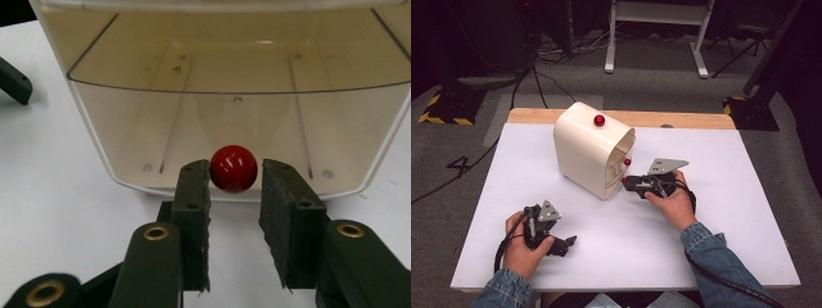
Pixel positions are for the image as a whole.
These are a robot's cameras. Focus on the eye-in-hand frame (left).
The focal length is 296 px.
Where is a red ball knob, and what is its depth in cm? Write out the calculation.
Location: (233, 167)
Edges: (232, 145), (232, 191)
Span in the image = 191 − 145 = 46 px
True span ≈ 1.6 cm
Depth = focal length × true span / span in the image = 296 × 1.6 / 46 = 10.3 cm
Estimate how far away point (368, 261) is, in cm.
5.8
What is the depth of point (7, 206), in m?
0.169
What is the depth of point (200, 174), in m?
0.092
